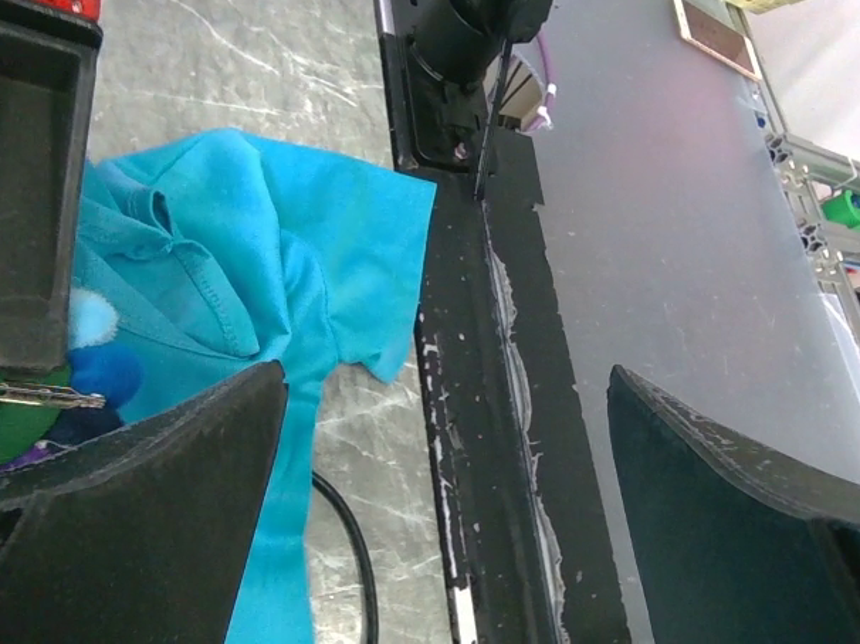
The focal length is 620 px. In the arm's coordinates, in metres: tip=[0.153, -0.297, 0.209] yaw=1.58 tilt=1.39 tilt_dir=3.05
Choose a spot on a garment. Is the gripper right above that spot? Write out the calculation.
Garment: pixel (251, 250)
Spot straight below the gripper: (268, 502)
Offset right in the image ≈ -0.037 m
Offset up in the image ≈ 0.104 m
Image right, in the arm's axes = (cos(yaw), sin(yaw)) = (cos(1.58), sin(1.58)) = (-0.009, 1.000)
Image up, in the arm's axes = (-sin(yaw), cos(yaw)) = (-1.000, -0.009)
Move = offset right · image right + offset up · image up = -0.037 · (-0.009, 1.000) + 0.104 · (-1.000, -0.009) = (-0.104, -0.038) m
Target = tip + move = (0.153, -0.297) + (-0.104, -0.038) = (0.049, -0.335) m
Length of the move = √((-0.104)² + (-0.038)²) = 0.111 m
Lined up (within 0.02 m)? 0.111 ≥ 0.02, so no
